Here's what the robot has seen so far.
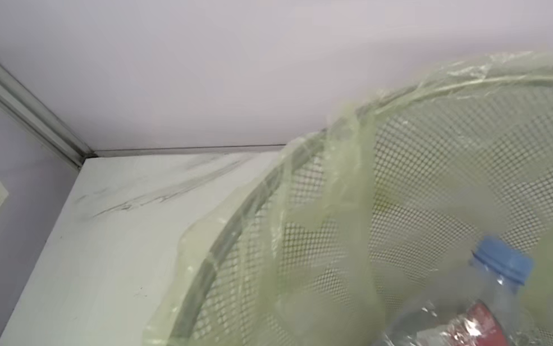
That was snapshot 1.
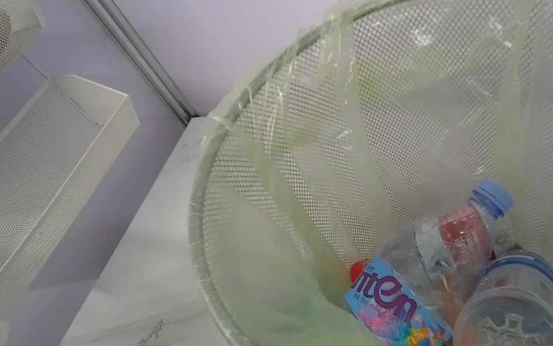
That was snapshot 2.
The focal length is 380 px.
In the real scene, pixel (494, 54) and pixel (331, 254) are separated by 21.8cm, point to point.
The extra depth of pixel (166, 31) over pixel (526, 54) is 49.6cm.
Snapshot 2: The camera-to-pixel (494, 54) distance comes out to 25.9cm.
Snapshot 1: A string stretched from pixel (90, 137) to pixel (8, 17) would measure 20.7cm.
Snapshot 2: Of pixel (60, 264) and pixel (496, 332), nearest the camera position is pixel (496, 332).
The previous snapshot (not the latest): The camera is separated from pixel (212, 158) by 59.2cm.
